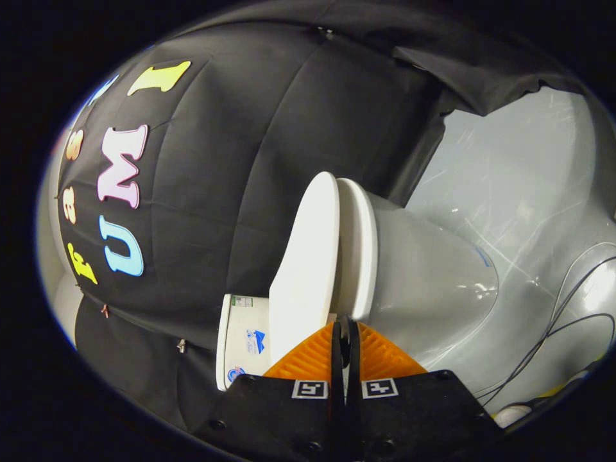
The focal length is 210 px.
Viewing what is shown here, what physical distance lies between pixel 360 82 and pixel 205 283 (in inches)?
42.37

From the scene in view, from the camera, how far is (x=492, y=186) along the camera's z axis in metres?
0.393

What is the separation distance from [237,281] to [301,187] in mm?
515

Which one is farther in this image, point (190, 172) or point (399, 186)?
point (399, 186)

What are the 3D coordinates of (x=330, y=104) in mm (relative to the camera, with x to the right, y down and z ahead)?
(51, -471, 562)

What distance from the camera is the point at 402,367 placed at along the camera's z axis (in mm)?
72

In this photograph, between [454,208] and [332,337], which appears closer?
[332,337]

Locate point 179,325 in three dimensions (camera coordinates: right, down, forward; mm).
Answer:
(-778, 591, 930)

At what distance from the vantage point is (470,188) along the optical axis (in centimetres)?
46.9

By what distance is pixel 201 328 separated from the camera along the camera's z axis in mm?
957

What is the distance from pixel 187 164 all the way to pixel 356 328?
73.3 cm

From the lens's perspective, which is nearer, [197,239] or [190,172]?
[190,172]

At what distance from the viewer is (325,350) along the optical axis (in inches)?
3.87

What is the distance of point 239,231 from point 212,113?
1.595 feet

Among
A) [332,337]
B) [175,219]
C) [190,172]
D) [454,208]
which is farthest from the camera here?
[175,219]

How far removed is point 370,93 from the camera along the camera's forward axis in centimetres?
54.7

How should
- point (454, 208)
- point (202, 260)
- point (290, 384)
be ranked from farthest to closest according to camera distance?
point (202, 260) > point (454, 208) > point (290, 384)

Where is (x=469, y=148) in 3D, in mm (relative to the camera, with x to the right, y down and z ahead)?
(509, -327, 489)

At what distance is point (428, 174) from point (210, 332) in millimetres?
1402

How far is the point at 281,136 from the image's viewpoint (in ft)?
1.979

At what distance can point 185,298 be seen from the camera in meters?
0.846

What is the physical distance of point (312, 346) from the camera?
0.103 meters
